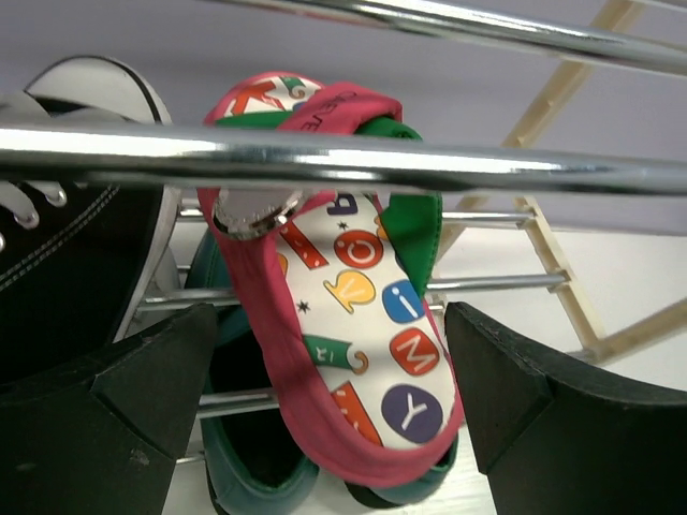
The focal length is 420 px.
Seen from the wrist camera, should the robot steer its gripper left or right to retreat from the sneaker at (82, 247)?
Right.
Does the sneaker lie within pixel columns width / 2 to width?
No.
